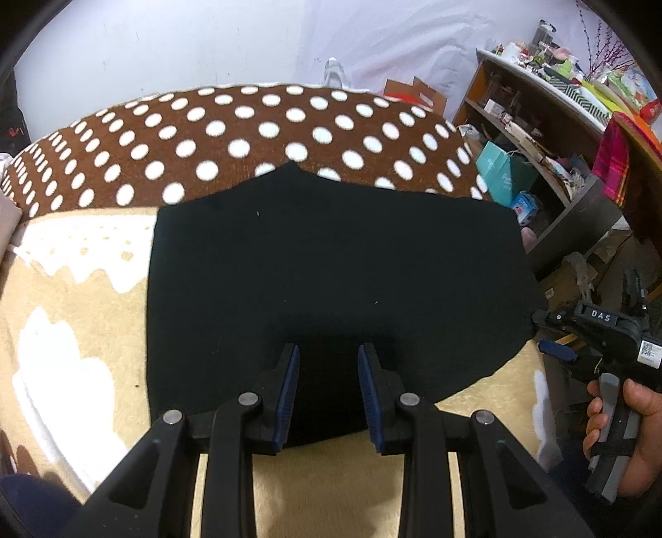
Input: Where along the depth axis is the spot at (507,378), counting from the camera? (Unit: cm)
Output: roughly 19.2 centimeters
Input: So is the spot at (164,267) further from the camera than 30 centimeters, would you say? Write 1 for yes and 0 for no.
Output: 0
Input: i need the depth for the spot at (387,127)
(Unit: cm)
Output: roughly 28.7 centimeters
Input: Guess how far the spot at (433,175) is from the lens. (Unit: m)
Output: roughly 0.280 meters
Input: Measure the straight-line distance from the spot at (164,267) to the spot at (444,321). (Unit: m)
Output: roughly 0.230 meters
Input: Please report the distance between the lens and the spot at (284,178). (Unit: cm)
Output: roughly 21.1 centimeters
